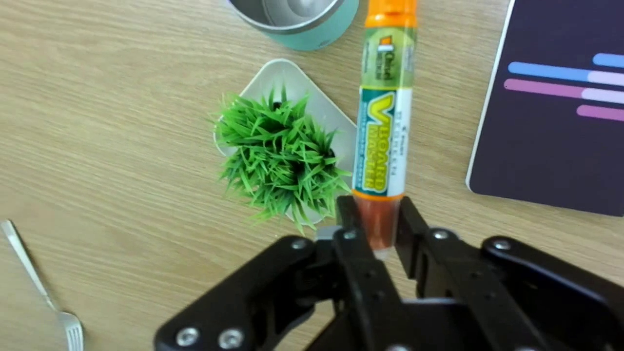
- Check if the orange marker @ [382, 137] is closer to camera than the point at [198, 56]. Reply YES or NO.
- YES
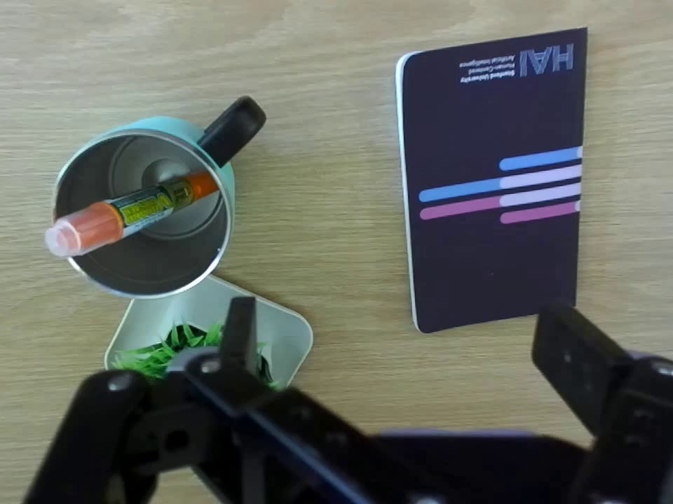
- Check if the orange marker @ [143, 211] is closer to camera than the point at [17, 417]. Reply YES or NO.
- YES
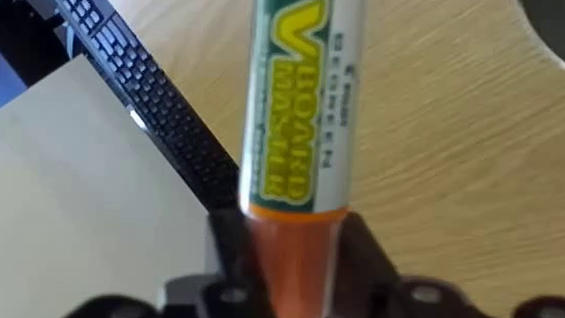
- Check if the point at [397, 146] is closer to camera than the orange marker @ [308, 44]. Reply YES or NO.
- NO
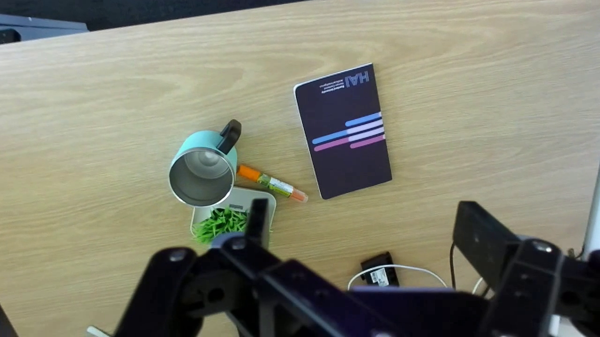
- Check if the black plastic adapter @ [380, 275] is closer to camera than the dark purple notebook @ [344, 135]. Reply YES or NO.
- NO
